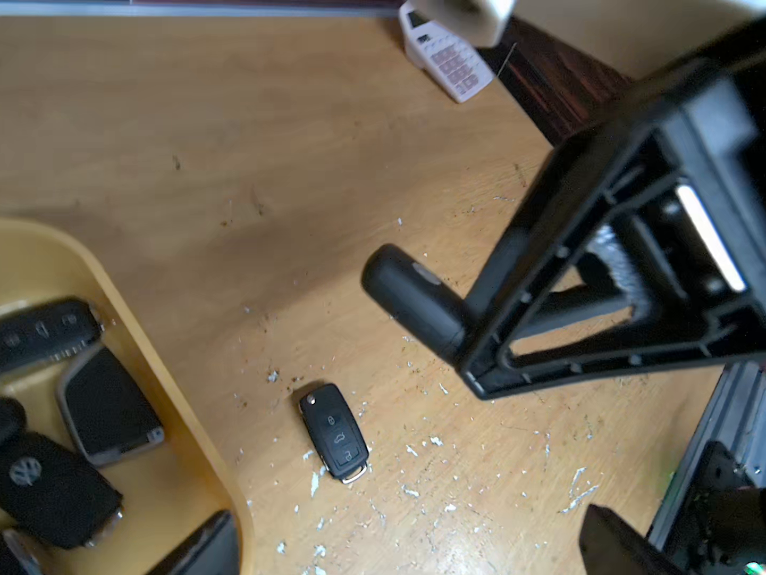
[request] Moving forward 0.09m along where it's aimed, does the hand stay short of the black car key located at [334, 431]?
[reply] yep
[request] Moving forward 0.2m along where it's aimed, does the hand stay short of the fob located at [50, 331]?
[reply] nope
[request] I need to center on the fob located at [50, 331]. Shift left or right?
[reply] left
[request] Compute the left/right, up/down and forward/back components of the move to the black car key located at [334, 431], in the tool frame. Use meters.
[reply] 0.052m left, then 0.098m down, then 0.140m forward
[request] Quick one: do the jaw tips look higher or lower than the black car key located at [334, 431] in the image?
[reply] lower
